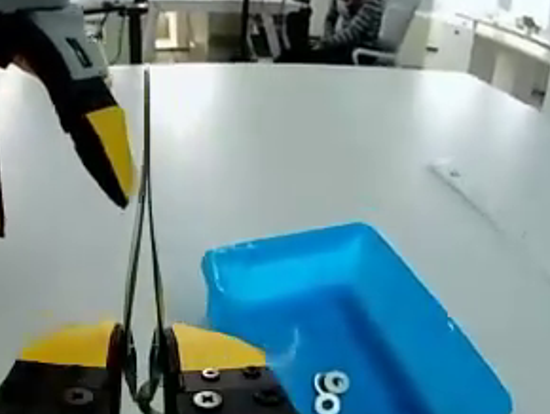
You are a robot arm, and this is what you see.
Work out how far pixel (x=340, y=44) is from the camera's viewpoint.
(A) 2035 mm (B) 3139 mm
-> (A)
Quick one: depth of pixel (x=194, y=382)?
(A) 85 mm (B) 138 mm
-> (A)
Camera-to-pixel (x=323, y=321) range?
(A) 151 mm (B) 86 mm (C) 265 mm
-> (C)
